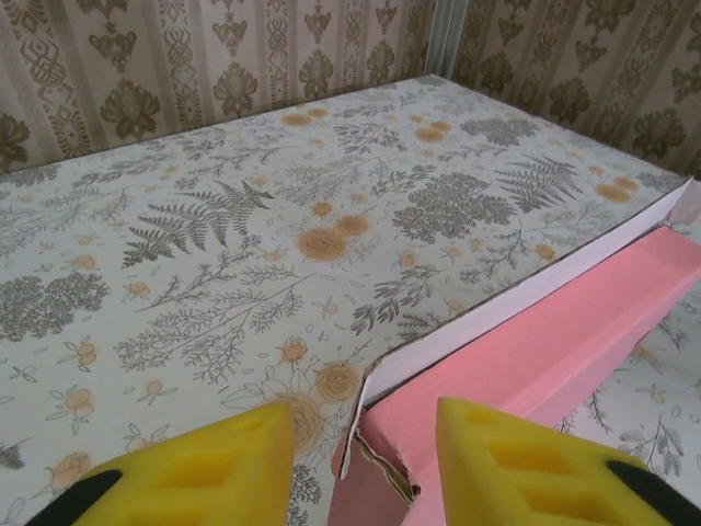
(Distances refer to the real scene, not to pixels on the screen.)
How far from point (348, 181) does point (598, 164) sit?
345mm

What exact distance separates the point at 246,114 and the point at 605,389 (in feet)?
1.814

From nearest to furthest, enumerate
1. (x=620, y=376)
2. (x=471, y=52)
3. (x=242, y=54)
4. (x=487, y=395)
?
1. (x=487, y=395)
2. (x=620, y=376)
3. (x=242, y=54)
4. (x=471, y=52)

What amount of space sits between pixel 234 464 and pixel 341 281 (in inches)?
11.28

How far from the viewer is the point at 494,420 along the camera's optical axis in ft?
0.257

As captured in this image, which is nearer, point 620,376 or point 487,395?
point 487,395

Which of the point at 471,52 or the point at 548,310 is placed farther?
the point at 471,52

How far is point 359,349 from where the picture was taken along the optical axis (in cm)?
30.3

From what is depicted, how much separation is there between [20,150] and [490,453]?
562 millimetres

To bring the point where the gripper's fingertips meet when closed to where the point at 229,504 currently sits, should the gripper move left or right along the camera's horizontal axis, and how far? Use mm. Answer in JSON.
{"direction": "left", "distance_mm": 18}

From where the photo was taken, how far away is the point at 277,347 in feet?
0.975

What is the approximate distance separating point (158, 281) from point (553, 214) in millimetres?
397

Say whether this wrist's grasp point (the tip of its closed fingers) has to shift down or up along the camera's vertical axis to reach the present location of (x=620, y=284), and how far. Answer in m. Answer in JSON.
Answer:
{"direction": "up", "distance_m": 0.026}

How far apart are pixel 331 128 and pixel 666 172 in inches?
17.78

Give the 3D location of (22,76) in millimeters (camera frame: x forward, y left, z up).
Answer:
(422, 331, 187)

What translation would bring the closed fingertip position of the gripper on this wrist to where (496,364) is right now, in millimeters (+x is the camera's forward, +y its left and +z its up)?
(46, -45, 1)

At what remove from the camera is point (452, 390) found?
131 mm

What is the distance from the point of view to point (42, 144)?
0.463m

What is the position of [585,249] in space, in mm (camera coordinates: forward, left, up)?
(159, -87, 5)

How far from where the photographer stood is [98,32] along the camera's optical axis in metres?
0.444

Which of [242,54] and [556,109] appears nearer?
[242,54]

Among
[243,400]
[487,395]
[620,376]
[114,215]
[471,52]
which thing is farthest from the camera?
[471,52]

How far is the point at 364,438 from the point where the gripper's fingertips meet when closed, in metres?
0.032

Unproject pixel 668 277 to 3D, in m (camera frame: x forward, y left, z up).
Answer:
(0.181, -0.135, -0.006)

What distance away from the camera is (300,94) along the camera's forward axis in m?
0.662

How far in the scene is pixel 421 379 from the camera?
13.1 centimetres

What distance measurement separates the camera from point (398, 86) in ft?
2.369
